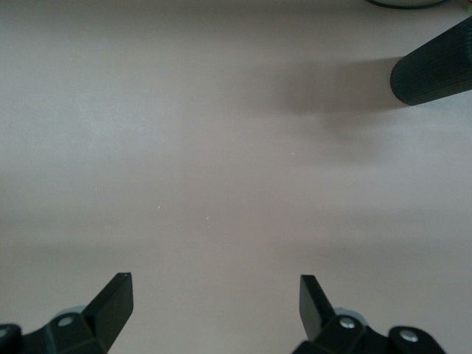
Q1. In the wrist view, how should the gripper be shifted to sit in line with the dark cylinder?
(A) 30.3 centimeters right and 18.5 centimeters down (B) 30.3 centimeters right and 18.5 centimeters up (C) 30.3 centimeters left and 18.5 centimeters up (D) 30.3 centimeters left and 18.5 centimeters down
A1. B

Q2. i need the depth for the dark cylinder
(A) 81.6 centimeters (B) 41.4 centimeters
A2. B

